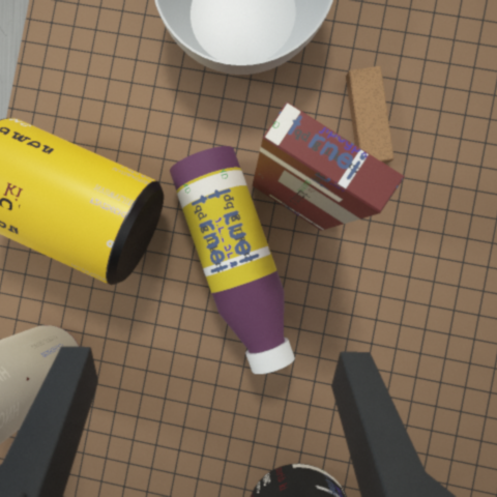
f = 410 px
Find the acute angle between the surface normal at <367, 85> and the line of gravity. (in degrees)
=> 0°
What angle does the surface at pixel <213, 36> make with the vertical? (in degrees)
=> 90°
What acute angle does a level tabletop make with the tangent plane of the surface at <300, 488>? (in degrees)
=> 90°
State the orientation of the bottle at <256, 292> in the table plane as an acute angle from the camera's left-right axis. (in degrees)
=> 71°
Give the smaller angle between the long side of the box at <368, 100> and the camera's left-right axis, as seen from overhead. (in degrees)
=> 82°
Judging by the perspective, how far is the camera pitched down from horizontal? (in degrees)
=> 88°
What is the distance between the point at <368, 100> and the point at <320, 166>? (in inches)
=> 6 inches
